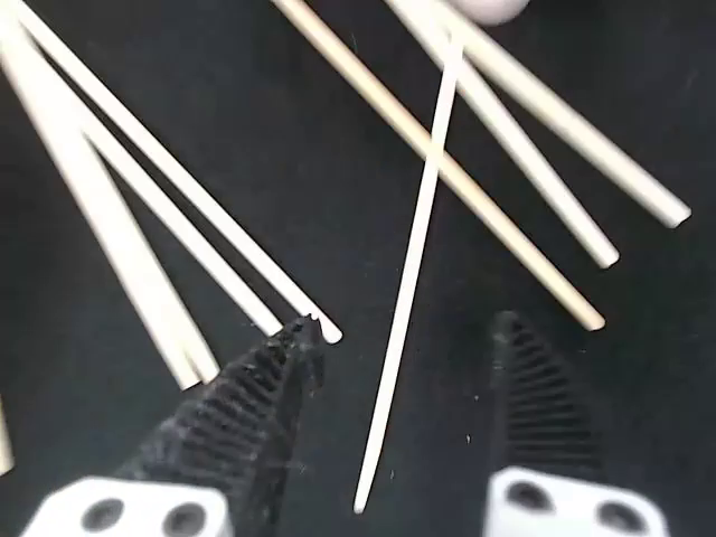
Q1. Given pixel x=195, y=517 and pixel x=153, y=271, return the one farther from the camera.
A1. pixel x=153, y=271

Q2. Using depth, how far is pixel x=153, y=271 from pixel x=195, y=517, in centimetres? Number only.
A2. 14.2

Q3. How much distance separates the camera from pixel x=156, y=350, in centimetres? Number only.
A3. 20.4

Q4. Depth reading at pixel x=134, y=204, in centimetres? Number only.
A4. 19.8

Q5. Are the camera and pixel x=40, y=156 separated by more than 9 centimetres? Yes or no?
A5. Yes.

